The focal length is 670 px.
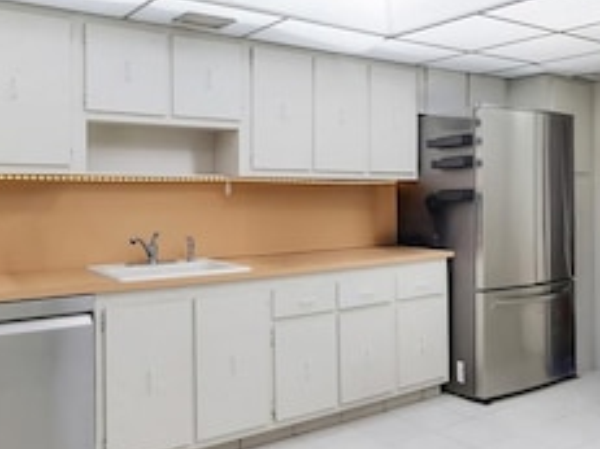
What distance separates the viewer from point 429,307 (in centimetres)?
431

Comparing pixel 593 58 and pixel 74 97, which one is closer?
pixel 74 97

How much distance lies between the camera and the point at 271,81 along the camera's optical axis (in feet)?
12.8

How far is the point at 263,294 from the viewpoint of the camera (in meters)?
3.63

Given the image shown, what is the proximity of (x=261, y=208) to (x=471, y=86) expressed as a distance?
1864mm

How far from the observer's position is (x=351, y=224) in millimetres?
4753

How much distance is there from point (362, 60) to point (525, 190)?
140 cm

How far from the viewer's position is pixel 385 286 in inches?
162

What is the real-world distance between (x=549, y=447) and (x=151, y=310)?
2.17 metres

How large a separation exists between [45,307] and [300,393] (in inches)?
56.5

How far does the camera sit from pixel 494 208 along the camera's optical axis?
426 cm

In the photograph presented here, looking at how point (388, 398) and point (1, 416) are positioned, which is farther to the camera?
point (388, 398)

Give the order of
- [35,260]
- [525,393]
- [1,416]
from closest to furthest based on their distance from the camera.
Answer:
[1,416] < [35,260] < [525,393]

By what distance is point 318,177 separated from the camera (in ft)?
13.6

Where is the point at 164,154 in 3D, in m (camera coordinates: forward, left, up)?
(3.90, 0.74, 0.42)

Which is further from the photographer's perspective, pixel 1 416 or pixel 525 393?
pixel 525 393

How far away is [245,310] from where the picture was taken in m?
3.56

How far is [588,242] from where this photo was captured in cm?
490

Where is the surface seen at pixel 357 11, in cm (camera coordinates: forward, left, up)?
(330, -31, 109)

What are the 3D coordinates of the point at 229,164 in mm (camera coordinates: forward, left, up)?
(3881, 376, 358)

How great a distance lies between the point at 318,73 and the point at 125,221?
4.67 ft

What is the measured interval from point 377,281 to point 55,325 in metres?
1.85

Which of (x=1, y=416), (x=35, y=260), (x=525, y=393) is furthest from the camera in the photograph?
(x=525, y=393)
